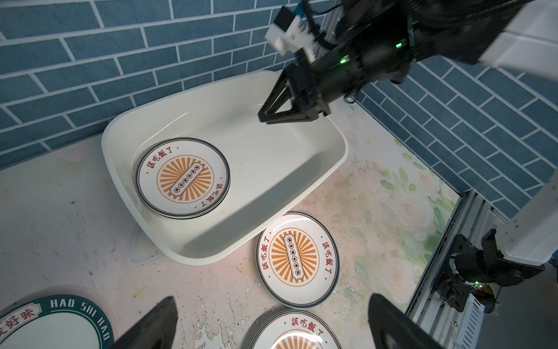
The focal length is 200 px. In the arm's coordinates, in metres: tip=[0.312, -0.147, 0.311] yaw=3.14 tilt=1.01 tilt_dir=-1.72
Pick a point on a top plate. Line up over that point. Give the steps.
Top plate: pixel (183, 175)
Where the gripper would land: (231, 312)
Error right in the picture: about -0.123 m
Error up in the picture: about 0.233 m
Picture right, in the arm's axes = (cos(yaw), sin(yaw)) = (cos(3.14), sin(3.14)) = (-1.000, 0.002)
Picture up, in the arm's axes = (-sin(yaw), cos(yaw)) = (-0.002, -1.000)
Move = error right * picture right + error up * picture up = -0.123 * (-1.000, 0.002) + 0.233 * (-0.002, -1.000) = (0.123, -0.233) m
Target = tip + move = (0.312, -0.147) + (0.123, -0.233) = (0.435, -0.380) m
Length of the move = sqrt(0.123^2 + (-0.233)^2) = 0.263 m
Lined up before moving (within 0.02 m)? 0.263 >= 0.02, so no
